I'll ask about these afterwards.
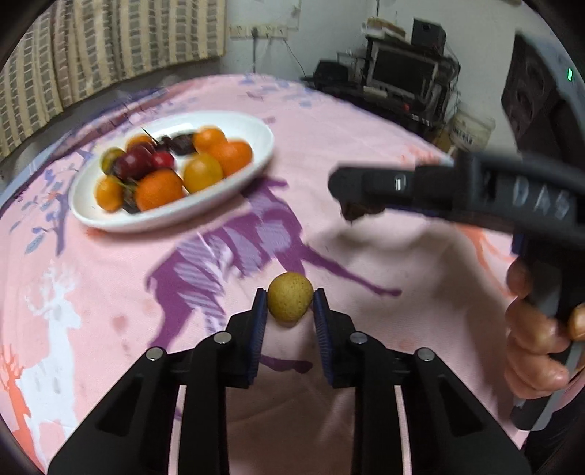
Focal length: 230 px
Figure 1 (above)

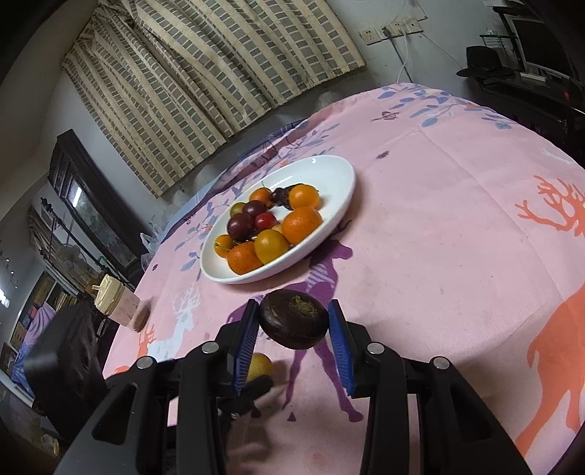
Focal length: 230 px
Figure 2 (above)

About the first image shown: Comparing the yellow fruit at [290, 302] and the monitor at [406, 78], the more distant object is the monitor.
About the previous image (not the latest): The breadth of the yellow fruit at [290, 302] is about 1.0 inches.
